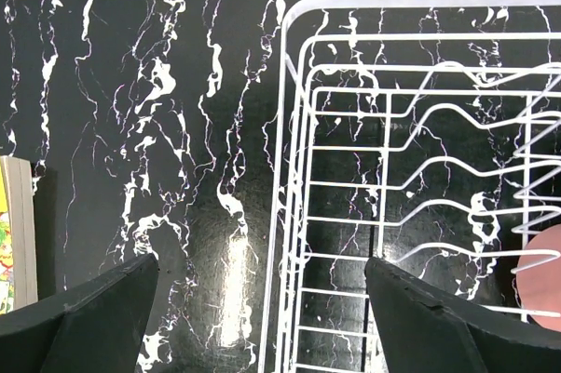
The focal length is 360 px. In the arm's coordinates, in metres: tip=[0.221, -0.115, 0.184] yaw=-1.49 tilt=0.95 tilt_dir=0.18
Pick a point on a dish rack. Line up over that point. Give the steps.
Dish rack: at (397, 95)
Where the gripper would land: (284, 259)
Gap right in the picture ≈ 0.094 m
Gap up in the picture ≈ 0.144 m
Picture right, in the arm's axes = (cos(yaw), sin(yaw)) = (cos(-1.49), sin(-1.49)) = (0.081, -0.997)
Picture up, in the arm's axes = (-sin(yaw), cos(yaw)) = (0.997, 0.081)
Move = gap right × picture right + gap up × picture up = 0.094 × (0.081, -0.997) + 0.144 × (0.997, 0.081) = (0.151, -0.082) m
Target = tip + move = (0.221, -0.115) + (0.151, -0.082) = (0.372, -0.197) m
Length of the move = √(0.151² + (-0.082)²) = 0.172 m
Lined up to begin with (within 0.02 m)? 0.172 ≥ 0.02, so no
